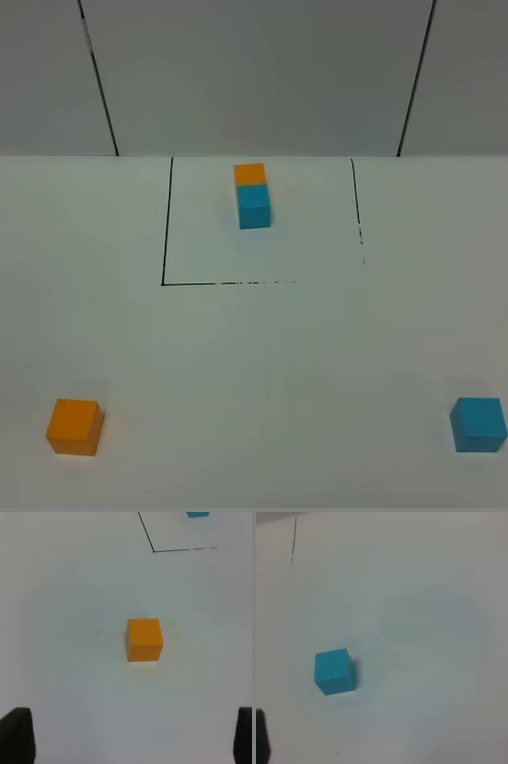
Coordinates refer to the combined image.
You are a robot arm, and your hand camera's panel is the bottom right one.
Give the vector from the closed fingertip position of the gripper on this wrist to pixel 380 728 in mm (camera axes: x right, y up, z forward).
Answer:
(-3, -77, 260)

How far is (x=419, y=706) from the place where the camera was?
1.278 feet

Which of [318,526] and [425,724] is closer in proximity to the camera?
[425,724]

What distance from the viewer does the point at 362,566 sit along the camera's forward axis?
22.43 inches

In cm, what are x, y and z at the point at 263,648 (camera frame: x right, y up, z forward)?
(-18.2, -1.6, 48.3)

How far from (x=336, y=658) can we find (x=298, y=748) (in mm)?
116

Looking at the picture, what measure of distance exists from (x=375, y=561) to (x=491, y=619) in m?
0.232

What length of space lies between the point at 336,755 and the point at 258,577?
381 mm

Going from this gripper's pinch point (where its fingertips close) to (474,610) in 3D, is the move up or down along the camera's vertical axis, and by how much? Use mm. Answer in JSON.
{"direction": "up", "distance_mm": 72}

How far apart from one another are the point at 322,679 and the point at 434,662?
14.9cm

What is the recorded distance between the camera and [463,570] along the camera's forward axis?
52.0 cm

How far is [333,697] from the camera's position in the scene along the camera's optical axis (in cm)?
41.4

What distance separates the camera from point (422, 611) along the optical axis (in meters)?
0.482

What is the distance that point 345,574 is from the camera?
56.2 cm

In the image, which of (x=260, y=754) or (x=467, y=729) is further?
(x=467, y=729)

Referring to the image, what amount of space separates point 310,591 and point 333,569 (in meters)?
0.064

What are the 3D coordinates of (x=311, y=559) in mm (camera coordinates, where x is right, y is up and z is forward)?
(-135, 150, 605)

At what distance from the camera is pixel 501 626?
0.442 meters

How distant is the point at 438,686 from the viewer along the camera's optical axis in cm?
40.2

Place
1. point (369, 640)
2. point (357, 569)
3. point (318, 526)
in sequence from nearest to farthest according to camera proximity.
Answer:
point (369, 640) < point (357, 569) < point (318, 526)

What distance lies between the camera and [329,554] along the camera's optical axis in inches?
23.83

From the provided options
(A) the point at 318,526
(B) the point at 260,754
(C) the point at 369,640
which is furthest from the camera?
(A) the point at 318,526

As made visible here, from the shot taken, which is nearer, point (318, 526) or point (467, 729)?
point (467, 729)

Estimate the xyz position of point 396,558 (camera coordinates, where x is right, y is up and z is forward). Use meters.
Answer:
(0.027, 0.142, 0.568)

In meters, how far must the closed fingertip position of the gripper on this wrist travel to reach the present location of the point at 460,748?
0.265

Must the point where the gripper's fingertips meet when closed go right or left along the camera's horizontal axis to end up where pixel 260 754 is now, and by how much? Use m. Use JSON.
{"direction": "left", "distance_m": 0.044}

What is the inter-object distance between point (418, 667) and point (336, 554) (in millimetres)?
299
